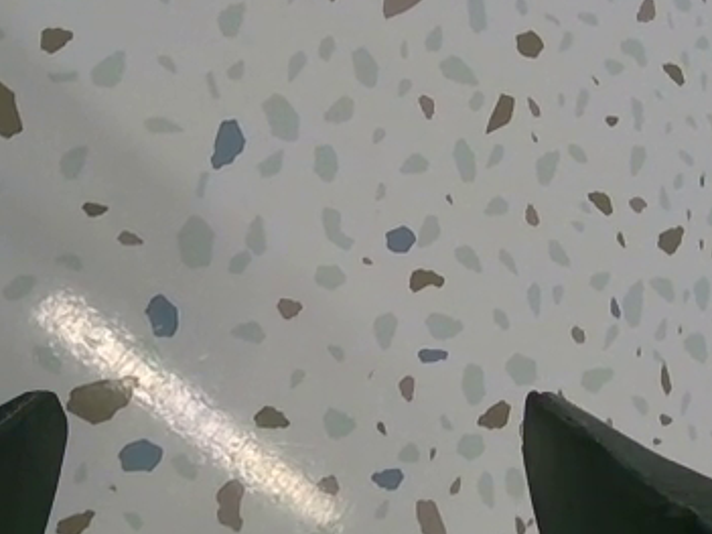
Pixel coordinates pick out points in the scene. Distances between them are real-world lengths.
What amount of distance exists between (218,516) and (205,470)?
0.018 metres

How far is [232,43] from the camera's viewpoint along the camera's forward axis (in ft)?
1.046

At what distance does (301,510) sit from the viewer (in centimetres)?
31.3

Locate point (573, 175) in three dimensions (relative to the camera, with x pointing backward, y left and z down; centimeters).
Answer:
(-41.5, -11.3, -4.7)

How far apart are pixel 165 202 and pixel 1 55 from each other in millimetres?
76

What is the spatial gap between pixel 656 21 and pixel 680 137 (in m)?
0.069

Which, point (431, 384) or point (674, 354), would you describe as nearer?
point (431, 384)

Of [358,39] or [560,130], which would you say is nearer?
[358,39]

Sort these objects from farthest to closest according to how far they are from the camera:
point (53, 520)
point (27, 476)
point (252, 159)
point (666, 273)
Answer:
point (666, 273) > point (252, 159) > point (53, 520) > point (27, 476)

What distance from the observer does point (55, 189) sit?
0.906 feet

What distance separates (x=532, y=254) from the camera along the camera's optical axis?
1.293 feet

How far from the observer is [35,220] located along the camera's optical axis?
0.889 ft

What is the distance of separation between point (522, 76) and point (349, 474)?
216 millimetres

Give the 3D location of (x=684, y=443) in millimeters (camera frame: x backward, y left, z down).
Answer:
(-440, -182, 98)

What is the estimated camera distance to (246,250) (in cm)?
31.2

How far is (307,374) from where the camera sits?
32.1 centimetres

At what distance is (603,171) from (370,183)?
15.1cm

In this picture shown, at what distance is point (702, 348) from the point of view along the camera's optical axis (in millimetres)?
457

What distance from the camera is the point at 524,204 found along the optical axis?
0.394 metres

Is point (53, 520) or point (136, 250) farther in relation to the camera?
point (136, 250)

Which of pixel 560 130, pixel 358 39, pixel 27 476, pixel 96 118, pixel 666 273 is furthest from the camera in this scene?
pixel 666 273

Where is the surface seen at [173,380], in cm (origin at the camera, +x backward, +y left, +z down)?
(-29.1, 6.8, 4.2)

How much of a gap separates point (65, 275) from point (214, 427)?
0.079m
